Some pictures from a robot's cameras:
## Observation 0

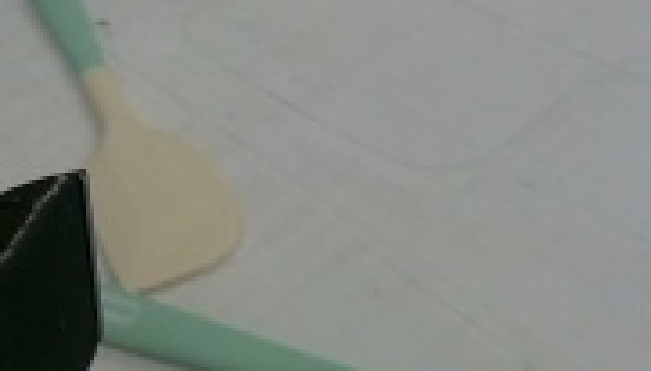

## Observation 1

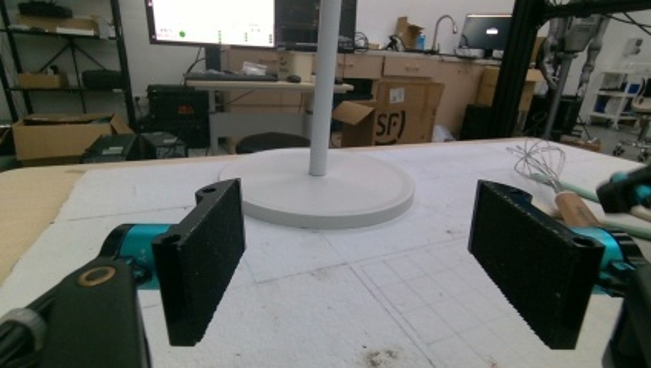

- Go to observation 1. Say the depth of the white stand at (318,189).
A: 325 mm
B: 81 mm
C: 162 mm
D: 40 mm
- A
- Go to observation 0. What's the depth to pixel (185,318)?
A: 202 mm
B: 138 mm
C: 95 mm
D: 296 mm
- A
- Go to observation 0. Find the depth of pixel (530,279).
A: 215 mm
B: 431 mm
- A
